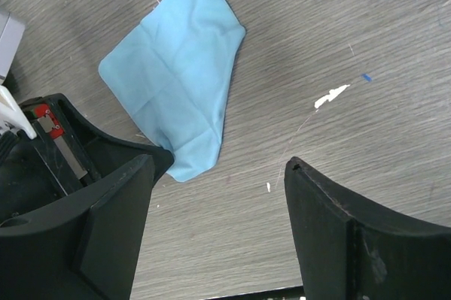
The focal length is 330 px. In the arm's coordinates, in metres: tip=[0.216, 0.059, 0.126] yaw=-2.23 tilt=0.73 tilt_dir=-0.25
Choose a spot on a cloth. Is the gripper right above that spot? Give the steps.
Cloth: at (178, 83)
Going straight down, the gripper lands at: (267, 116)
Error right in the picture ≈ -0.077 m
Error up in the picture ≈ 0.024 m
Picture right, in the arm's axes = (cos(yaw), sin(yaw)) = (cos(-2.23), sin(-2.23)) = (-0.612, -0.790)
Picture up, in the arm's axes = (-sin(yaw), cos(yaw)) = (0.790, -0.612)
Move = error right * picture right + error up * picture up = -0.077 * (-0.612, -0.790) + 0.024 * (0.790, -0.612) = (0.066, 0.046) m
Goal = tip + move = (0.216, 0.059) + (0.066, 0.046) = (0.282, 0.105) m
Length of the move = sqrt(0.066^2 + 0.046^2) = 0.080 m
Lined up (within 0.02 m)? 0.080 >= 0.02, so no
